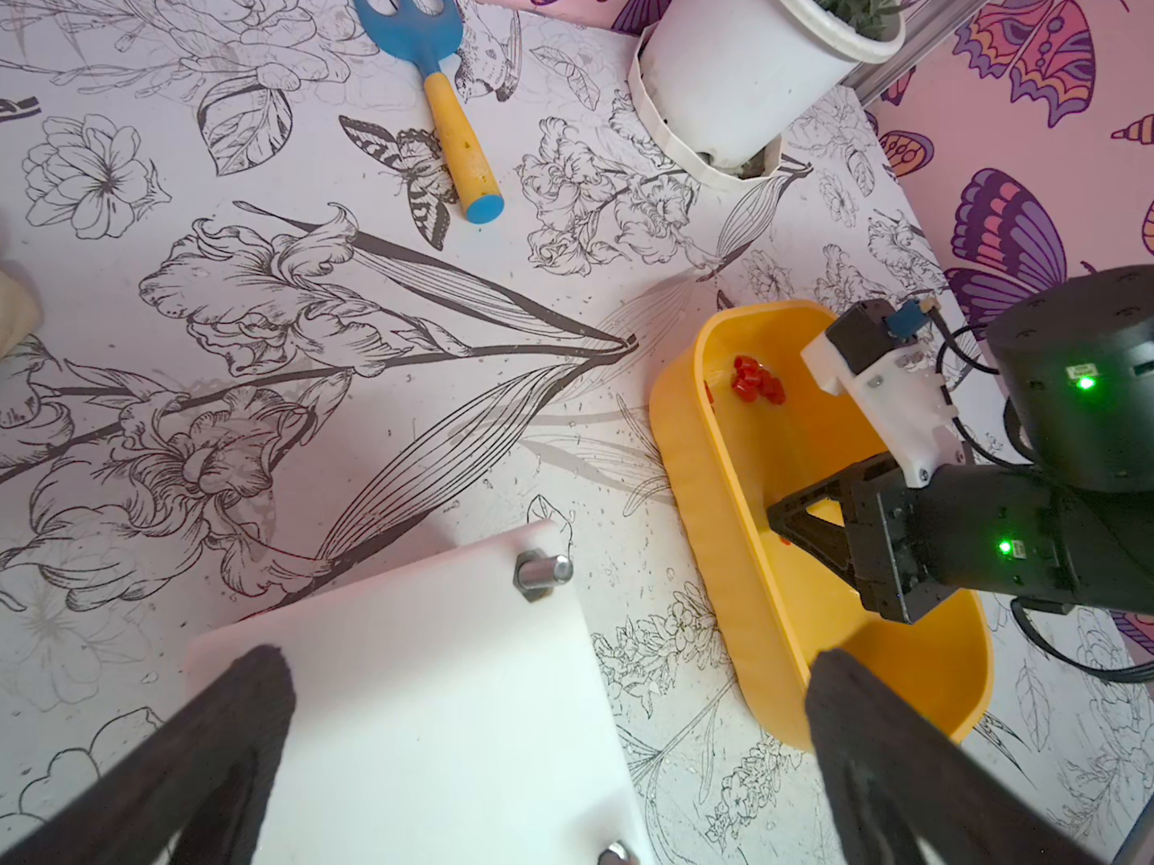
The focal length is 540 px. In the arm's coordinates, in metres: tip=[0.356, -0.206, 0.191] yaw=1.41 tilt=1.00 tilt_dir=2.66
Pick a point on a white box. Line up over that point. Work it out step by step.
White box: pixel (433, 694)
Where the gripper would land: (444, 671)
Error right in the picture ~ -0.003 m
Error up in the picture ~ -0.005 m
Picture right, in the arm's axes = (cos(yaw), sin(yaw)) = (cos(1.41), sin(1.41)) = (0.160, 0.987)
Picture up, in the arm's axes = (-sin(yaw), cos(yaw)) = (-0.987, 0.160)
Move = error right * picture right + error up * picture up = -0.003 * (0.160, 0.987) + (-0.005) * (-0.987, 0.160) = (0.004, -0.004) m
Target = tip + move = (0.356, -0.206) + (0.004, -0.004) = (0.360, -0.210) m
Distance to move = sqrt(0.004**2 + (-0.004)**2) = 0.006 m
Lined up to begin with (within 0.02 m)? 0.006 < 0.02, so yes
